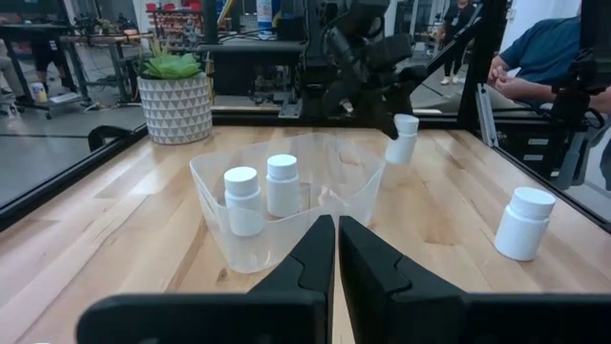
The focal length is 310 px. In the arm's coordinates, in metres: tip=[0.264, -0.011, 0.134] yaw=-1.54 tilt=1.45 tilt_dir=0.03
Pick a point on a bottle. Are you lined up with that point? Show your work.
Bottle: at (283, 176)
Spot straight below the gripper: below the picture
Error right in the picture ≈ -0.040 m
Error up in the picture ≈ 0.237 m
Picture right, in the arm's axes = (cos(yaw), sin(yaw)) = (cos(-1.54), sin(-1.54)) = (0.031, -1.000)
Picture up, in the arm's axes = (-sin(yaw), cos(yaw)) = (1.000, 0.031)
Move = error right × picture right + error up × picture up = -0.040 × (0.031, -1.000) + 0.237 × (1.000, 0.031) = (0.236, 0.047) m
New position = tip + move = (0.264, -0.011) + (0.236, 0.047) = (0.500, 0.036) m
Length of the move = √(0.236² + 0.047²) = 0.241 m
Lined up (within 0.02 m)? 0.241 ≥ 0.02, so no
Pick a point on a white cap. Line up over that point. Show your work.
White cap: at (241, 181)
Spot straight below the gripper: below the picture
Error right in the picture ≈ -0.079 m
Error up in the picture ≈ 0.193 m
Picture right, in the arm's axes = (cos(yaw), sin(yaw)) = (cos(-1.54), sin(-1.54)) = (0.031, -1.000)
Picture up, in the arm's axes = (-sin(yaw), cos(yaw)) = (1.000, 0.031)
Move = error right × picture right + error up × picture up = -0.079 × (0.031, -1.000) + 0.193 × (1.000, 0.031) = (0.191, 0.085) m
New position = tip + move = (0.264, -0.011) + (0.191, 0.085) = (0.455, 0.074) m
Length of the move = √(0.191² + 0.085²) = 0.209 m
Lined up before moving (within 0.02 m)? 0.209 ≥ 0.02, so no
